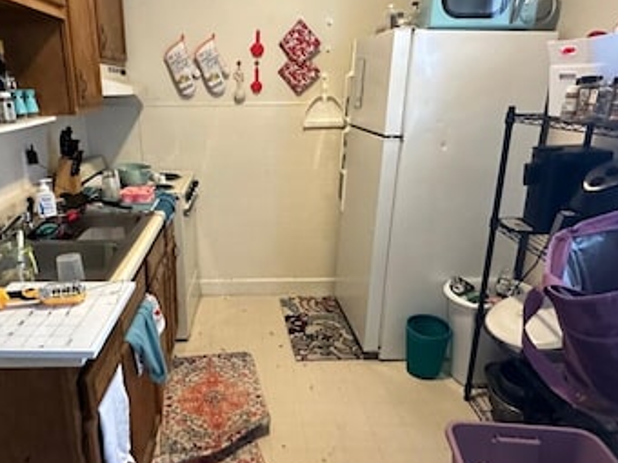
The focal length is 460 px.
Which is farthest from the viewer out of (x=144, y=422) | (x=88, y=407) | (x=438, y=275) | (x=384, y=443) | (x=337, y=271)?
(x=337, y=271)

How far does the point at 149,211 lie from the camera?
6.65 ft

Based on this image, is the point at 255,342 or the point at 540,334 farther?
the point at 255,342

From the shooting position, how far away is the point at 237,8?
2.73 metres

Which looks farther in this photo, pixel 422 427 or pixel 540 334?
pixel 422 427

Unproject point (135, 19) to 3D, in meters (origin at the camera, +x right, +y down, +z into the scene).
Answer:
(-1.07, -1.29, 2.66)

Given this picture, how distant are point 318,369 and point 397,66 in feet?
5.22

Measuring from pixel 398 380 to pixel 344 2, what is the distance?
7.19 ft

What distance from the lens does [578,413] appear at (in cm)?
196

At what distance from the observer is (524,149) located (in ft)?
7.67

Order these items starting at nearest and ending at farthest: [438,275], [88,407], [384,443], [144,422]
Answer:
[88,407] → [144,422] → [384,443] → [438,275]

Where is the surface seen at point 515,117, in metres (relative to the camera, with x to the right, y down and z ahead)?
(0.82, -0.47, 2.03)

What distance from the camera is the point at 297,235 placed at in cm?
323

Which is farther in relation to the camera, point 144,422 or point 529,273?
point 529,273

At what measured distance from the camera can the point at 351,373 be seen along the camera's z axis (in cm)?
254

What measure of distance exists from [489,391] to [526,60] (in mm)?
1503

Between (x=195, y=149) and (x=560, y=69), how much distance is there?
2.01 m

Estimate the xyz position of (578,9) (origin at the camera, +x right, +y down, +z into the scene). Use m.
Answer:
(1.14, -0.97, 2.18)

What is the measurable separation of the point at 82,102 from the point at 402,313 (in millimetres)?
1914

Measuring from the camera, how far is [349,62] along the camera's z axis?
2.92 meters

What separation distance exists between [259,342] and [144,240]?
126cm

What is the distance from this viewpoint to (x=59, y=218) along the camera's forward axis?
6.22 ft

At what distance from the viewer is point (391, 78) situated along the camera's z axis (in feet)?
7.17
